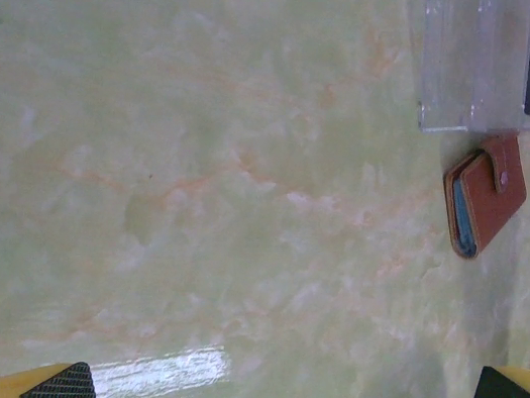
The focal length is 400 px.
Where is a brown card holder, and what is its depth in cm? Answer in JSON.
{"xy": [485, 188], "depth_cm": 31.3}
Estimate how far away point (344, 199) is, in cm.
23.3
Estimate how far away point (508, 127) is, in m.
0.355
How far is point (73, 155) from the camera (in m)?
0.139
